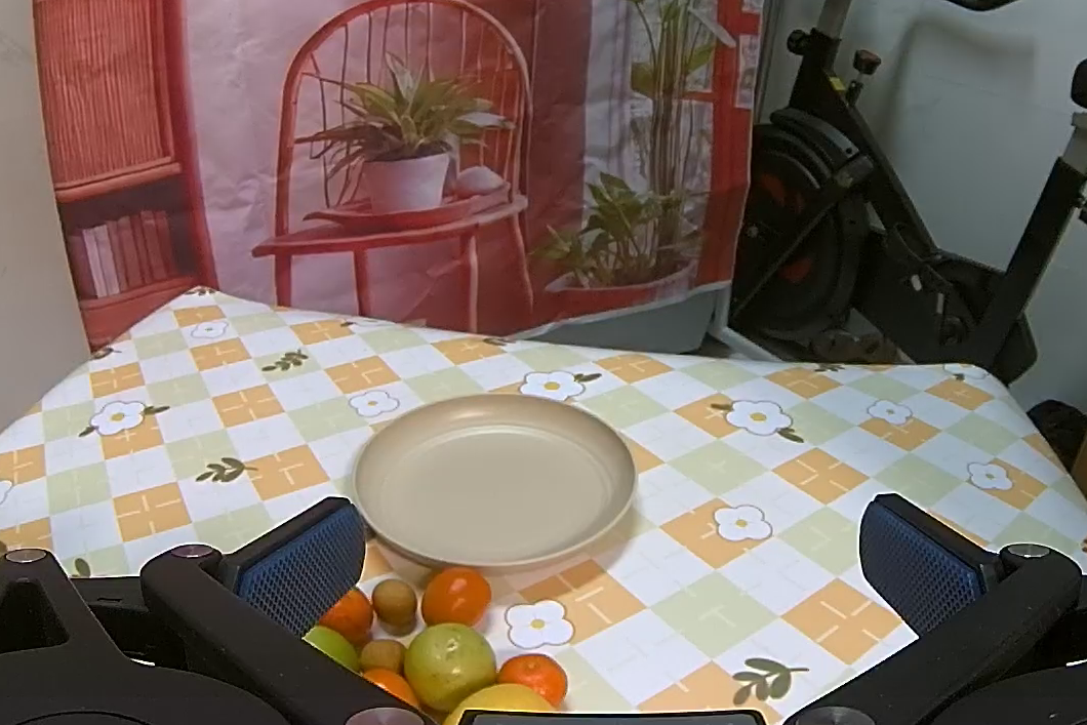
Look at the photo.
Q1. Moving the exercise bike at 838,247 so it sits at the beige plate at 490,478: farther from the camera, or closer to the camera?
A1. closer

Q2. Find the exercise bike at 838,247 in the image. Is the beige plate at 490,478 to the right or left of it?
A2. left

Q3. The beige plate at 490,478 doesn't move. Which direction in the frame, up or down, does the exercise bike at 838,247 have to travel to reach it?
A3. down

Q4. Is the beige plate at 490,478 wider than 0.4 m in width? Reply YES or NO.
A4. NO

